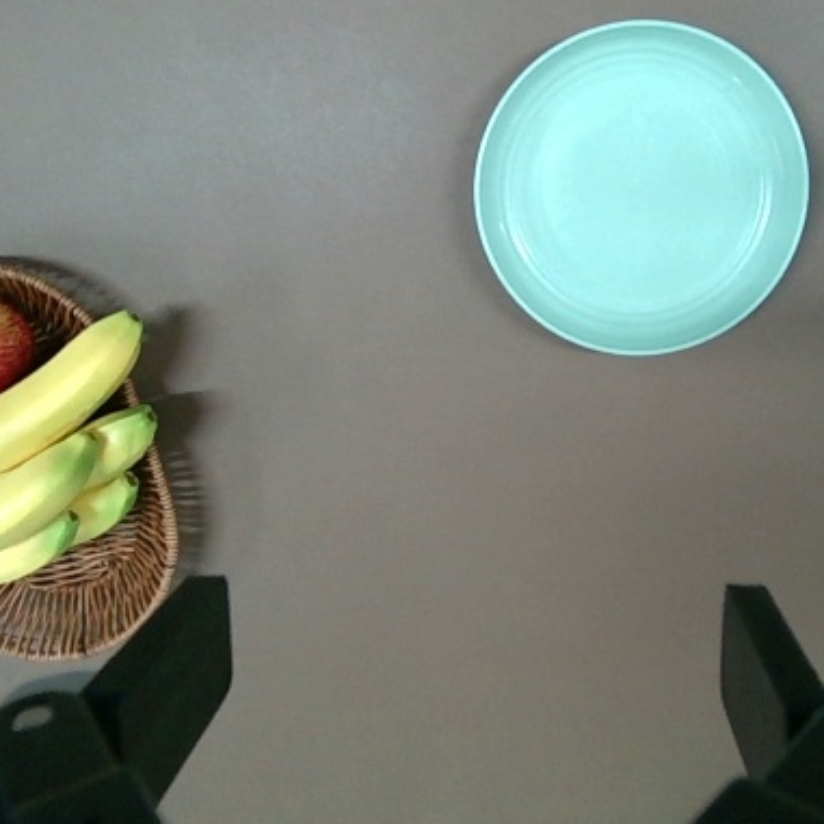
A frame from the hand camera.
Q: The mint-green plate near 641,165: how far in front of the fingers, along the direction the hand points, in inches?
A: 14.3 inches.
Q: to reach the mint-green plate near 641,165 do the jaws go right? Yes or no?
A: Yes.
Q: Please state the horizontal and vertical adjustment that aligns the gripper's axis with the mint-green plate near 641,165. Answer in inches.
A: Right: 3.1 inches / up: 4.8 inches.
